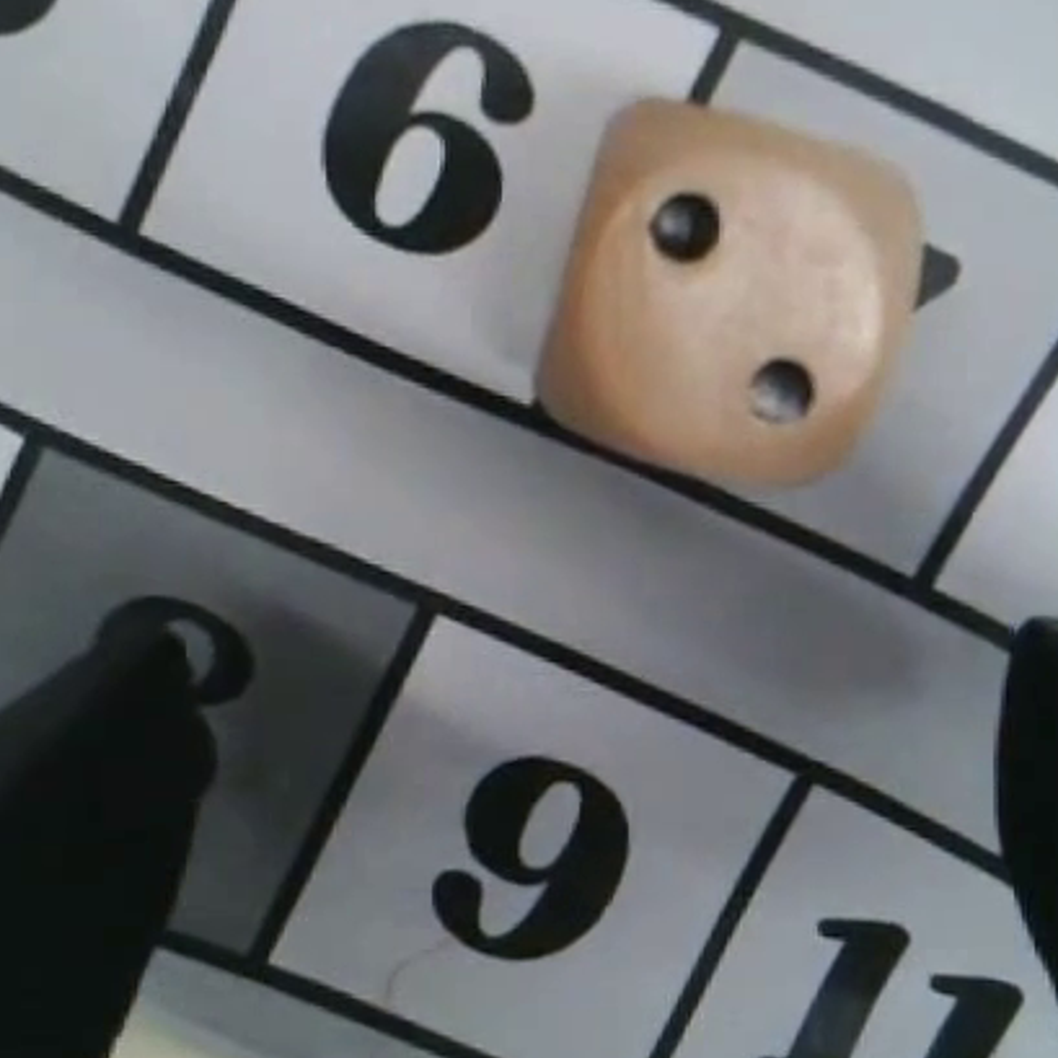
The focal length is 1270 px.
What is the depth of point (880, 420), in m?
0.135
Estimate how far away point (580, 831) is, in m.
0.143
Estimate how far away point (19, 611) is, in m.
0.139
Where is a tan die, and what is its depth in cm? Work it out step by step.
Location: (733, 309)
Opposite edges: (688, 471), (784, 129)
Size in the image = sqrt((784 - 688)**2 + (471 - 129)**2) = 355 px
Physical size ~ 3.0 cm
Depth = focal length * physical size / size in the image = 1270 * 3.0 / 355 = 10.7 cm
